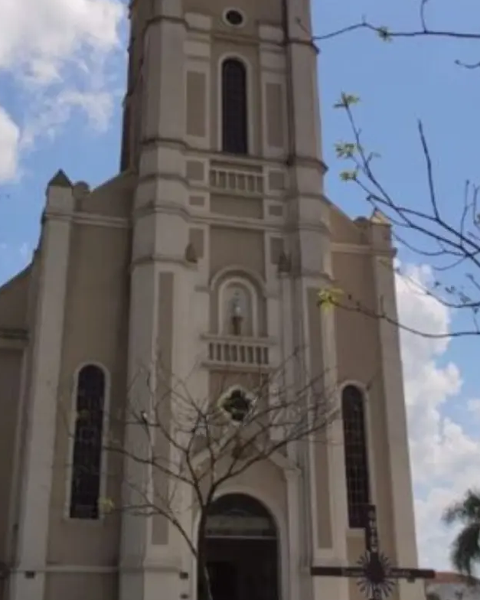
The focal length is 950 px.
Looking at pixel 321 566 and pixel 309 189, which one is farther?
pixel 309 189

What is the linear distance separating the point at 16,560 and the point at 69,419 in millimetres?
3425

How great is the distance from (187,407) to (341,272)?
6.83 metres

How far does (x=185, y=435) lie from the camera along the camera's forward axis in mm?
22885

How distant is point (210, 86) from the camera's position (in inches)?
1087

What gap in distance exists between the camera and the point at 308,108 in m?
28.0

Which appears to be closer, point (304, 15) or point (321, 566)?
point (321, 566)

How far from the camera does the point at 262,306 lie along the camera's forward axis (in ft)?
84.0

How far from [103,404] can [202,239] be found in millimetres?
5194

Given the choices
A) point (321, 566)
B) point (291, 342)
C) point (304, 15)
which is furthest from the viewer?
point (304, 15)

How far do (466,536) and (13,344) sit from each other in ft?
68.7

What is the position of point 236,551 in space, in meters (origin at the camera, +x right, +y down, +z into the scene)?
(-0.08, 6.35, 24.52)

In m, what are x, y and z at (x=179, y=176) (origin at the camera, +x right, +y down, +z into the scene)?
(-1.65, -3.38, 25.74)

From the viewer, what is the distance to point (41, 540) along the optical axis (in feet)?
72.5

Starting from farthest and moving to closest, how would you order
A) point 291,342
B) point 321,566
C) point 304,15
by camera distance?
1. point 304,15
2. point 291,342
3. point 321,566

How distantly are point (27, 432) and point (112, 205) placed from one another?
21.9 ft

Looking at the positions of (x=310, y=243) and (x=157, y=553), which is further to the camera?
(x=310, y=243)

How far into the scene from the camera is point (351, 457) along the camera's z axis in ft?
81.0

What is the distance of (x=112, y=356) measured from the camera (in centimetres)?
2441

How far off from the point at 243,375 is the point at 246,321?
5.37 feet

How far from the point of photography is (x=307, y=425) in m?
22.4

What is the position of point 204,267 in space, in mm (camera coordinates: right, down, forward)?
(-949, -883, 25513)

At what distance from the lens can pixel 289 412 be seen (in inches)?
898
